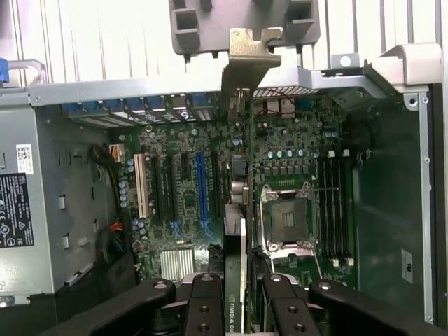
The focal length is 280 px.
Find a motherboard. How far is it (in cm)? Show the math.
Location: (179, 167)
Endpoints: (120, 200), (351, 191)
Size in the image = sqrt((351 - 120)^2 + (200 - 191)^2) = 231 px
Real size: about 31.6 cm
Distance = focal length * real size / size in the image = 280 * 31.6 / 231 = 38.3 cm
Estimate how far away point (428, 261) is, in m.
0.233
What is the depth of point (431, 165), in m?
0.228
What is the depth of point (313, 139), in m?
0.376
